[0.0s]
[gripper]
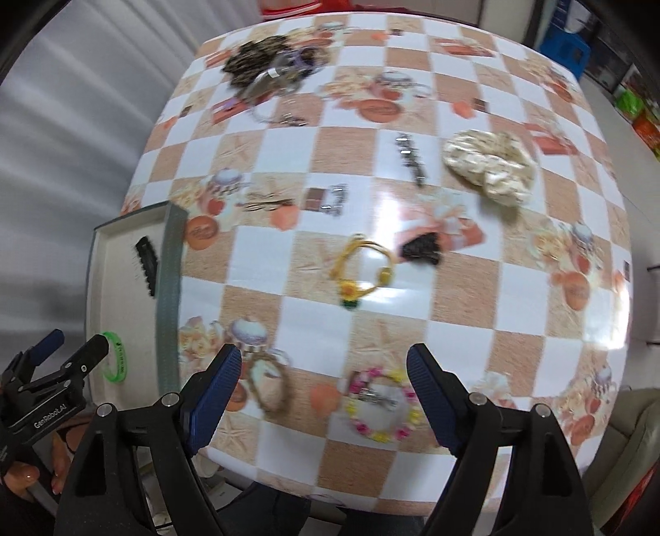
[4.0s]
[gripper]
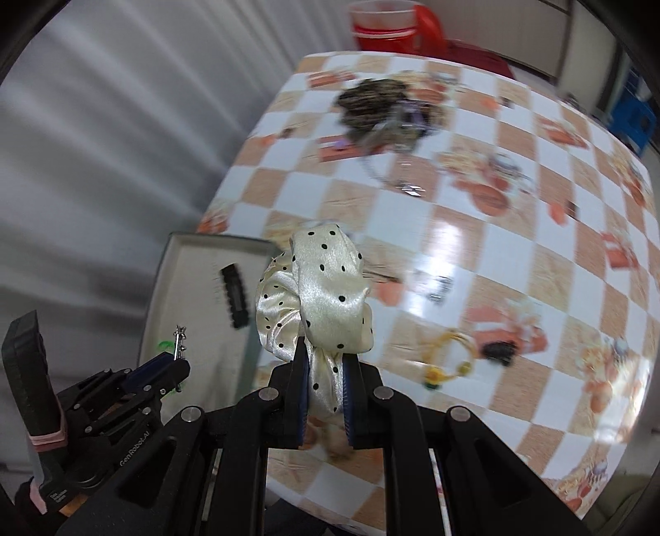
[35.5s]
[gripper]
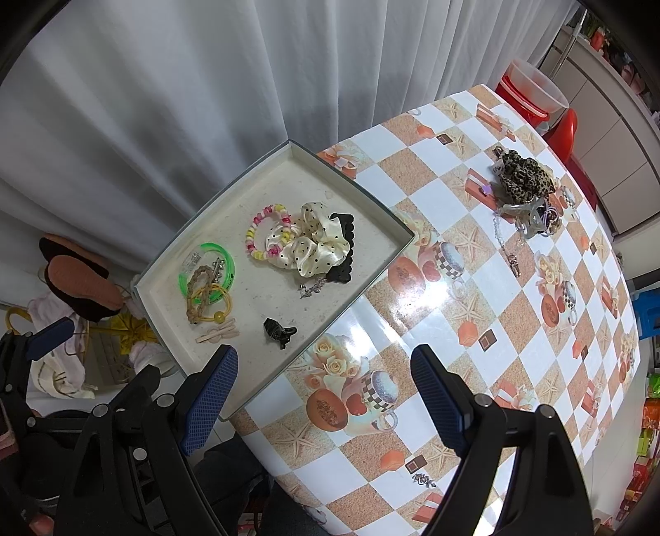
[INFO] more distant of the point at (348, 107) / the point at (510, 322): The point at (348, 107)
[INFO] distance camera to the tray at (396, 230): 0.284 m
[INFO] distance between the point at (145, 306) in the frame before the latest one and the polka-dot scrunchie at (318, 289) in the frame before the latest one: 0.688 m
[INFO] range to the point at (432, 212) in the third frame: 0.304 m
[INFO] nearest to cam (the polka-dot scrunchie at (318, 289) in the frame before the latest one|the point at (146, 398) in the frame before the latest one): The polka-dot scrunchie at (318, 289) in the frame before the latest one
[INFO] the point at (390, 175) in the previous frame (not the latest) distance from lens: 0.288 m
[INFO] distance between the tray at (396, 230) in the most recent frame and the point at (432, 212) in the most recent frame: 0.071 m
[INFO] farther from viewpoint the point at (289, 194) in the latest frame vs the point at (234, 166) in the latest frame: The point at (234, 166) in the latest frame
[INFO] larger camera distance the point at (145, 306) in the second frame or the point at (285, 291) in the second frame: The point at (145, 306) in the second frame
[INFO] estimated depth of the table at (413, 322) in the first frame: 0.207 m
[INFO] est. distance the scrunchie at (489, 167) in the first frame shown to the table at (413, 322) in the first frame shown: 0.159 m
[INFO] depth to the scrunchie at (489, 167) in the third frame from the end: 0.175 m
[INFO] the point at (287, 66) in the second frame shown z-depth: 0.595 m
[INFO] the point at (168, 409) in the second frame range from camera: 0.313 m
